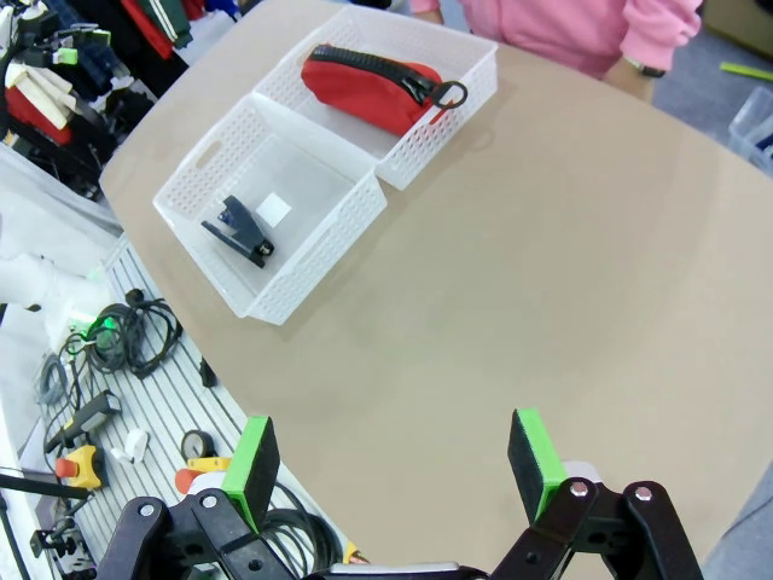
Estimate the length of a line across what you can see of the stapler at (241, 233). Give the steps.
Actual size ≈ 4.5 cm
Edges: (231, 247), (252, 219)
Apparent size = √((252 − 231)² + (247 − 219)²) = 35 px
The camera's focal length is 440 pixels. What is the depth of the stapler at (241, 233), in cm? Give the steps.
Distance = focal length × actual size ÷ apparent size = 440 × 4.5 ÷ 35 = 56.6 cm
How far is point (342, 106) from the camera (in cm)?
56.1
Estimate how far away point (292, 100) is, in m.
0.621
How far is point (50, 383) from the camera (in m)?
0.860
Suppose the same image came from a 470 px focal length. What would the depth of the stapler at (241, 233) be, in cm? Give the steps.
Distance = focal length × actual size ÷ apparent size = 470 × 4.5 ÷ 35 = 60.4 cm
